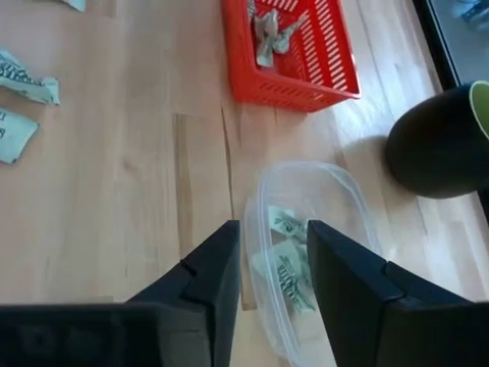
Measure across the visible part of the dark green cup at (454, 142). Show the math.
Physical size ≈ 9.5 cm
Edges: (432, 98), (478, 189)
Apparent size = √((478 - 432)² + (189 - 98)²) = 102 px
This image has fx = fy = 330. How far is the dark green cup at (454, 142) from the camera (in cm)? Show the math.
Distance from the camera = focal length × physical size / apparent size = 330 × 9.5 / 102 = 30.7 cm
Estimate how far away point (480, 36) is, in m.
2.847
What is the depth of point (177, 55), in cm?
28.6
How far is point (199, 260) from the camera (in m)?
0.077
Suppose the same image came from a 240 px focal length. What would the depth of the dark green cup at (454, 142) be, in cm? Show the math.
Distance from the camera = focal length × physical size / apparent size = 240 × 9.5 / 102 = 22.4 cm
